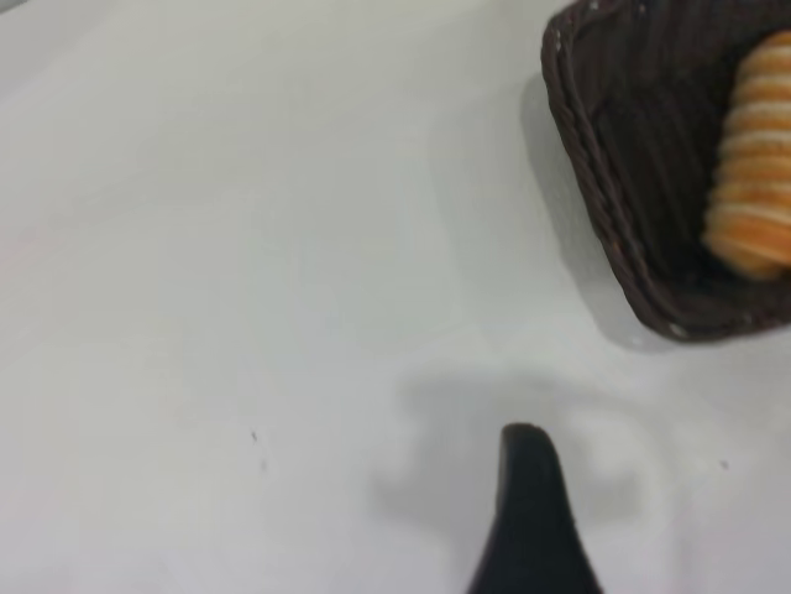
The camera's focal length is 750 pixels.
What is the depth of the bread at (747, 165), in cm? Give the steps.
Real size ≈ 13.0 cm
Endpoints: (747, 56), (747, 276)
Size in pixels = 276 - 56 = 220 px
Depth = focal length · real size / size in pixels = 750 · 13.0 / 220 = 44.3 cm
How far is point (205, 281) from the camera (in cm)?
52.2
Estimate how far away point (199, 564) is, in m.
0.503
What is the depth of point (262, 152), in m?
0.525
